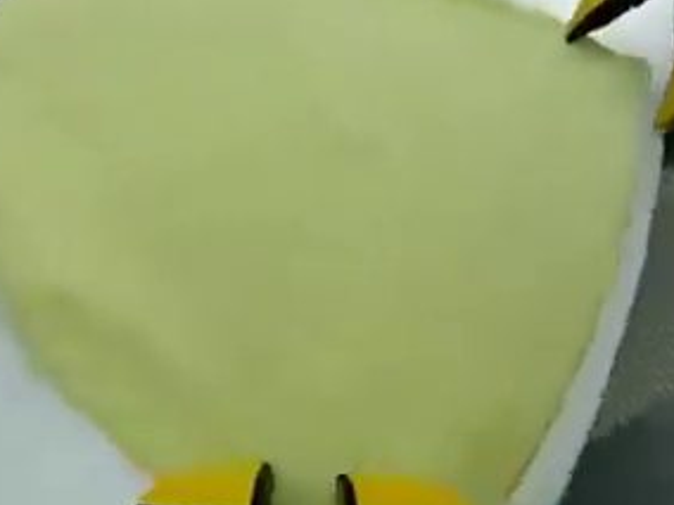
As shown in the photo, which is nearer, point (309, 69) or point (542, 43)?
point (309, 69)

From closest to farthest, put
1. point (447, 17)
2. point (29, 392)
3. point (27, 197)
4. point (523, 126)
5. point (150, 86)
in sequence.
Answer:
point (29, 392) < point (27, 197) < point (150, 86) < point (523, 126) < point (447, 17)

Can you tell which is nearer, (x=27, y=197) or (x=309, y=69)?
(x=27, y=197)

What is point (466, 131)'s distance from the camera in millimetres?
213

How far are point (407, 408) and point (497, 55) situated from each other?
8.35 inches

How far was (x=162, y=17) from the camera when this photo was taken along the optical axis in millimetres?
237

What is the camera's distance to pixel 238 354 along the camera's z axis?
0.452 ft

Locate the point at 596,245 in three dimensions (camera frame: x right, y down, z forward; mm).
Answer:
(106, -3, 186)

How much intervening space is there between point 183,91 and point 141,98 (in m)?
0.019

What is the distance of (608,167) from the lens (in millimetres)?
218

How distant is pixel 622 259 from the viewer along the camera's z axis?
185 mm

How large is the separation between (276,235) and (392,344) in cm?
5.2

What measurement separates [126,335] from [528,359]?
0.123 meters

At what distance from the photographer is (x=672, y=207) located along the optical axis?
210mm

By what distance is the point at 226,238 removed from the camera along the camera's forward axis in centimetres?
15.9

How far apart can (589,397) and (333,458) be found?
87 millimetres

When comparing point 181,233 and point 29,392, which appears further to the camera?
point 181,233

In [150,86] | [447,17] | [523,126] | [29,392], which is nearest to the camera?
[29,392]

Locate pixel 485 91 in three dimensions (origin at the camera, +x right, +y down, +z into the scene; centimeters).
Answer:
(7.5, -8.0, 23.6)

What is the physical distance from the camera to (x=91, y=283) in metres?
0.142

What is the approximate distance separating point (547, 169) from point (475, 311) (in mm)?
89

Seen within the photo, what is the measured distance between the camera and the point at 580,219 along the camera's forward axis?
193 mm

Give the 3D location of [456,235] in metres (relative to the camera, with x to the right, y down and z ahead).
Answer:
(0.043, -0.006, 0.176)
